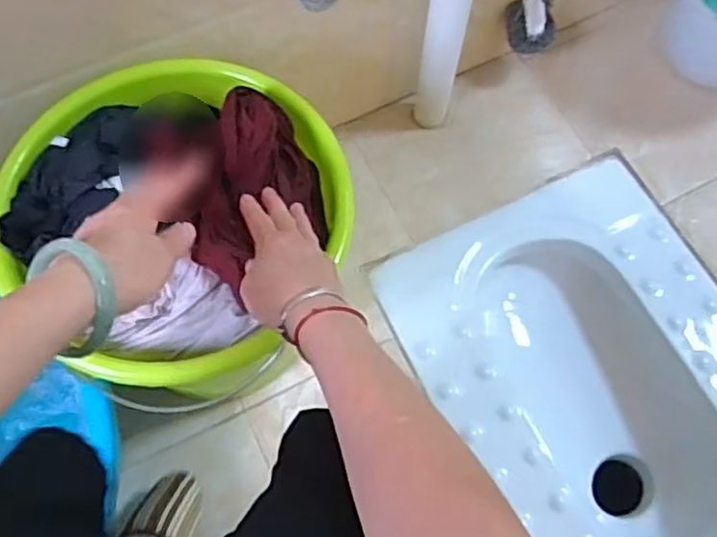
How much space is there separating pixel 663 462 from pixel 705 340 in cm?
17.9

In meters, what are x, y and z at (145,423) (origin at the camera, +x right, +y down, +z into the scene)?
(-0.254, 0.185, 0.810)

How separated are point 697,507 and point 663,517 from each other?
0.062 m

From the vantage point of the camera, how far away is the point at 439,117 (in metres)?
0.971

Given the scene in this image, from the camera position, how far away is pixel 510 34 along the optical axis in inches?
37.20

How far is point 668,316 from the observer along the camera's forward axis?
2.956 ft

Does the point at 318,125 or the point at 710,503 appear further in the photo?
the point at 710,503

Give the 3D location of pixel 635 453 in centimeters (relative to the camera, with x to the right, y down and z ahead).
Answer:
(38.9, 26.0, 96.5)

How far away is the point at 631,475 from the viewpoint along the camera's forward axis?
0.977 metres

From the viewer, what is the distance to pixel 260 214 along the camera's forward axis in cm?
55.5

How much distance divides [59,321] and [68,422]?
15.98 inches

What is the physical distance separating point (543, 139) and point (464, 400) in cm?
39.0

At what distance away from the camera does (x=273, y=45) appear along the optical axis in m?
0.769

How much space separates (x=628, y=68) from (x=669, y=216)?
26.8 centimetres

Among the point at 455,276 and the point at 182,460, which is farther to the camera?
the point at 455,276

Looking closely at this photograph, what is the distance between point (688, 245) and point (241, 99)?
65.2 centimetres

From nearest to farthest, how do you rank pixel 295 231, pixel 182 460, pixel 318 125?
pixel 295 231 < pixel 318 125 < pixel 182 460

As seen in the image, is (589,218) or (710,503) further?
(589,218)

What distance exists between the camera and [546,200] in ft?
3.149

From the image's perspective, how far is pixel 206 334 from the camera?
594mm

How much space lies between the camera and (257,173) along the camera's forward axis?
59.2cm

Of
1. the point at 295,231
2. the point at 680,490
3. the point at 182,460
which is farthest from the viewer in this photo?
the point at 680,490

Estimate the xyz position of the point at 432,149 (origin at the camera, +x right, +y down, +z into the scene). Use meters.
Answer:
(0.106, -0.169, 0.974)
